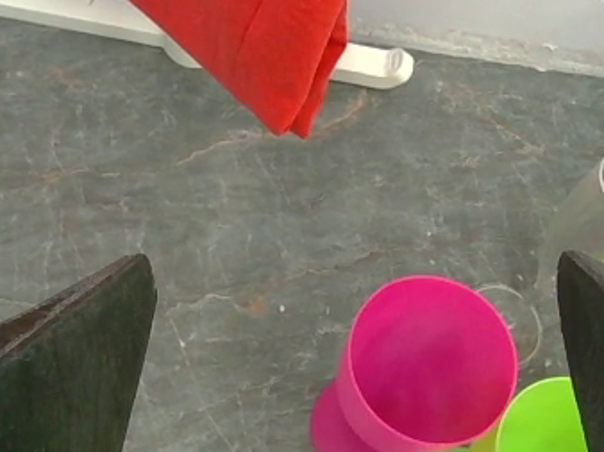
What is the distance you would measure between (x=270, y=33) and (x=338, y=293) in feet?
0.840

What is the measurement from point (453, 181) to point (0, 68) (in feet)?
1.242

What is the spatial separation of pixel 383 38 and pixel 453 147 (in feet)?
0.407

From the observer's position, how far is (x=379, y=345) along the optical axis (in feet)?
1.326

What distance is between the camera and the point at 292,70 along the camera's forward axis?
31.7 centimetres

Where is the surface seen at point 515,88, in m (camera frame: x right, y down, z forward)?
(0.201, -0.129, 0.635)

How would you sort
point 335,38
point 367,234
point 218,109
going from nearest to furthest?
1. point 335,38
2. point 367,234
3. point 218,109

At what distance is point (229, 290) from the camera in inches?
20.12

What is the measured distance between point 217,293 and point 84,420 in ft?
1.294

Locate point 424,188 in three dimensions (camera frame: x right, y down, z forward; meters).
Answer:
(0.102, -0.031, 0.572)

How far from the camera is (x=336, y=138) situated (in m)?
0.582

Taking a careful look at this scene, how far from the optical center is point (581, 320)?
12.7 cm

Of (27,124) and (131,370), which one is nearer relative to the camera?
(131,370)

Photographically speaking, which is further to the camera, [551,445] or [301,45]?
[551,445]

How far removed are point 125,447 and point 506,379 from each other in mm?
248

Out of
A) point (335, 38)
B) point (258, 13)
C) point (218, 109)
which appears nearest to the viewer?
point (258, 13)

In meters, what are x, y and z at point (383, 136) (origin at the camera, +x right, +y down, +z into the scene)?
(0.070, -0.077, 0.589)

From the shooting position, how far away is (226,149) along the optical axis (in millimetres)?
564

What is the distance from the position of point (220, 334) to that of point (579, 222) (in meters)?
0.255

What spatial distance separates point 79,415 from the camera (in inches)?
4.50

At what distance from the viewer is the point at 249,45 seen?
32.2 centimetres

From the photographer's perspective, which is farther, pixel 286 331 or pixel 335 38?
pixel 286 331

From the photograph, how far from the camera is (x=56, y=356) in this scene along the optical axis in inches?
4.16
